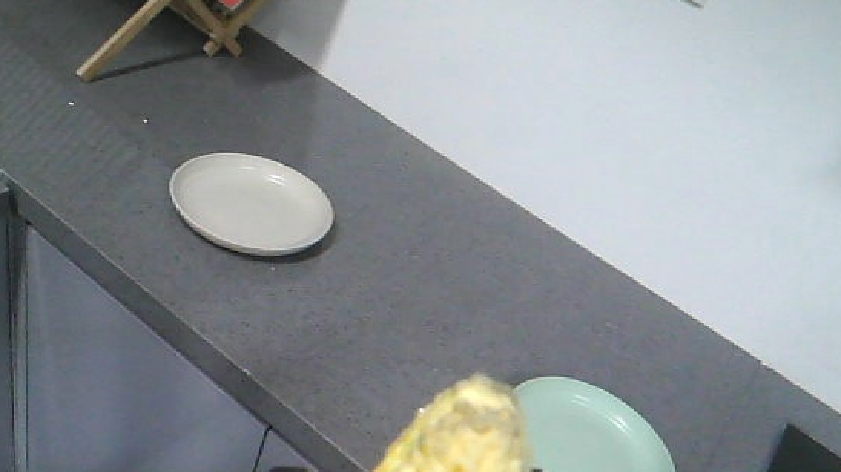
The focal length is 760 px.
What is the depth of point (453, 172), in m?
1.204
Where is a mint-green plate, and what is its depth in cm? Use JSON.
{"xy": [613, 466], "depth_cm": 82.2}
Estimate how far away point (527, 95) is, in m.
1.115
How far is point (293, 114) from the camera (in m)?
1.178
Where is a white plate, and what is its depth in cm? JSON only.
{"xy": [250, 204], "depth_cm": 95.9}
